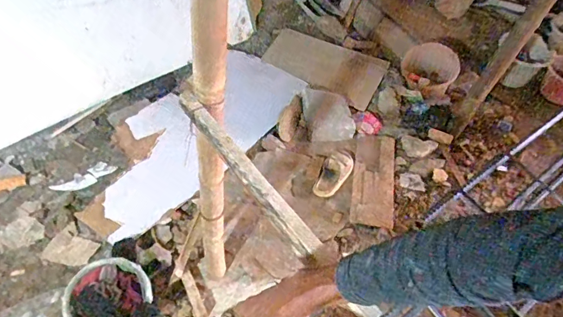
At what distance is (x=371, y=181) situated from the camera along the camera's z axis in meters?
1.701

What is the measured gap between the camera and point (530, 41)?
1937 mm

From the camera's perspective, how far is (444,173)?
5.638 ft

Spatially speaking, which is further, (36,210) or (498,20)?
(498,20)

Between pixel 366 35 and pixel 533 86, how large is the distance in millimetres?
898

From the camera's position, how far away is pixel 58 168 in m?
1.726

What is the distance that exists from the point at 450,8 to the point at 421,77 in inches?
24.66

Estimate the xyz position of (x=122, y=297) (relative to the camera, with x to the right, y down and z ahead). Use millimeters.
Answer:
(-494, 431, 1304)

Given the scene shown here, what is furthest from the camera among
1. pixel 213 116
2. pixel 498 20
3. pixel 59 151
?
pixel 498 20

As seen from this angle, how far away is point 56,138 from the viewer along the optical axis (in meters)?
1.849

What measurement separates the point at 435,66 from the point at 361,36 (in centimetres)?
49.8

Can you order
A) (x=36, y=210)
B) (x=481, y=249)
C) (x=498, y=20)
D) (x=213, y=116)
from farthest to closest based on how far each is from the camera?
(x=498, y=20) > (x=36, y=210) > (x=213, y=116) > (x=481, y=249)

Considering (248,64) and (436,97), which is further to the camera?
(248,64)

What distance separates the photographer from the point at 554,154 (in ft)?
4.768

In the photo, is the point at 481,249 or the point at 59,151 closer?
the point at 481,249

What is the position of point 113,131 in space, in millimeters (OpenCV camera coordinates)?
(-740, -120, 1855)

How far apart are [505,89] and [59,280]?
1998 mm

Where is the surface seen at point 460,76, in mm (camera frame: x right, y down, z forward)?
(867, -394, 2040)

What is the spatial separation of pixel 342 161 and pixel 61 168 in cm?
116.0

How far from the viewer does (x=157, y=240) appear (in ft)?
5.061

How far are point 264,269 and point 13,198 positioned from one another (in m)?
1.006

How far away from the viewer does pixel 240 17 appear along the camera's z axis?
222.6cm

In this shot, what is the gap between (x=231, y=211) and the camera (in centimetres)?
152.8
